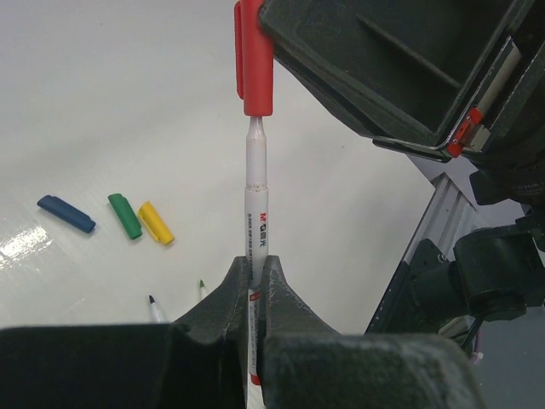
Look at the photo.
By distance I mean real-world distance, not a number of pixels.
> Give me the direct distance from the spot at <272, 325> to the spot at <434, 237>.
roughly 513 mm
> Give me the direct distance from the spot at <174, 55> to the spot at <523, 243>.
roughly 439 mm
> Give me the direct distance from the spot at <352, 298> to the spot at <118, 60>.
roughly 371 mm
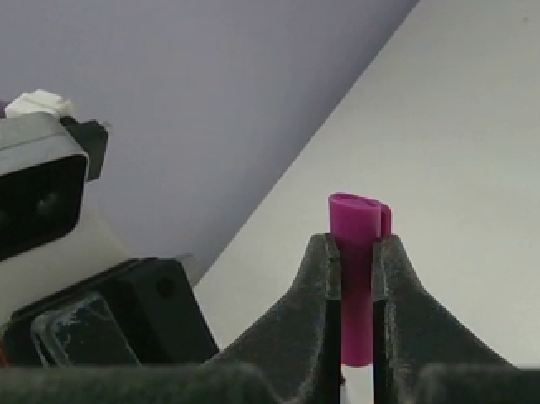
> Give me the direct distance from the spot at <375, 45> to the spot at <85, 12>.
roughly 348 mm
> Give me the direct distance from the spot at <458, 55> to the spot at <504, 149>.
roughly 181 mm
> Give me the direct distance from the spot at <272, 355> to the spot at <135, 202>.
roughly 724 mm
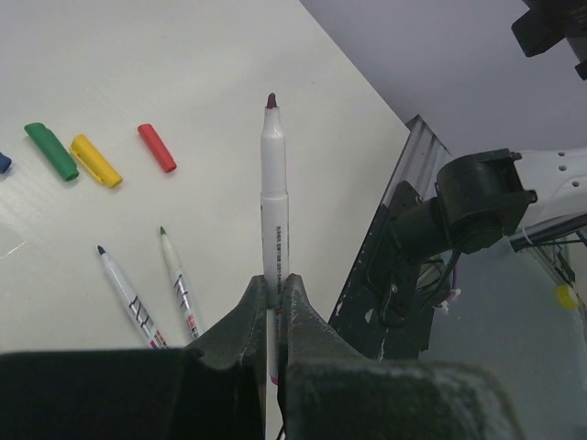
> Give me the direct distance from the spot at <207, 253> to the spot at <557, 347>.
roughly 638 mm
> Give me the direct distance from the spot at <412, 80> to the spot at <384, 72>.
roughly 48 mm
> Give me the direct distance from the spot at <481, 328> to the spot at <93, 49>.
roughly 551 mm
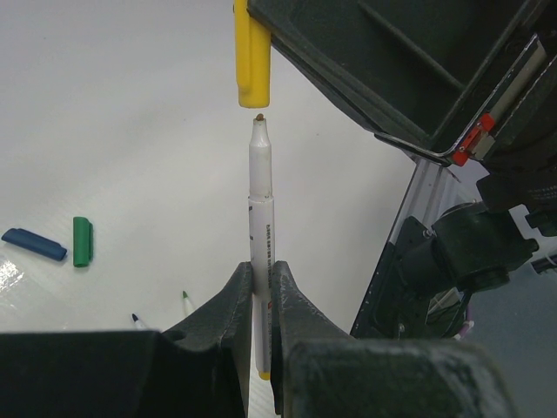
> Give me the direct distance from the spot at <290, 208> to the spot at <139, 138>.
roughly 185 mm
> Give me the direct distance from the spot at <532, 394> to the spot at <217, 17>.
roughly 720 mm
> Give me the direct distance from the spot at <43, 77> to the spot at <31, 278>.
roughly 208 mm
